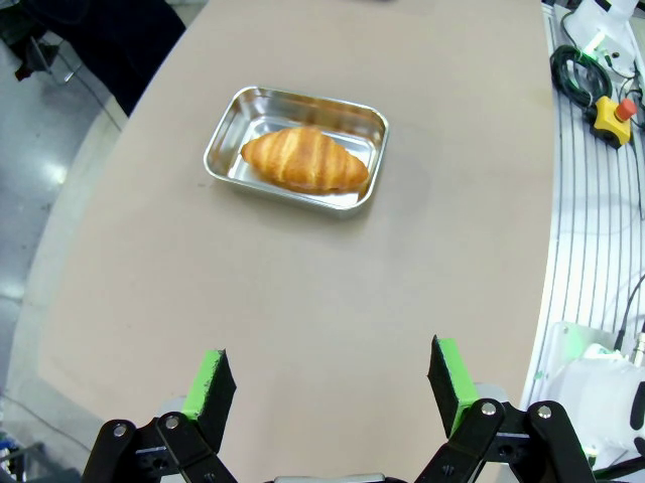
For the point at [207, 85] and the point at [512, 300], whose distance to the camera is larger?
the point at [207, 85]

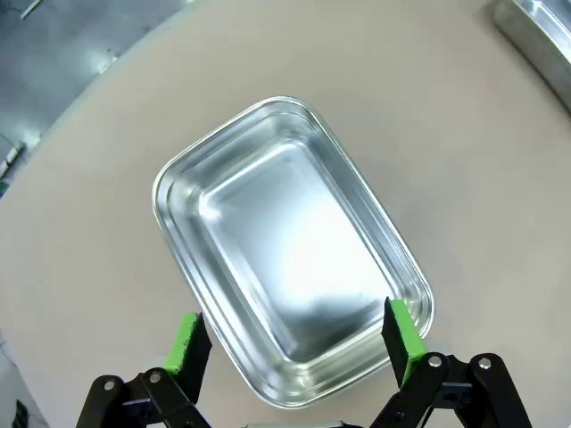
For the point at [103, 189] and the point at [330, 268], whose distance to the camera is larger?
the point at [103, 189]

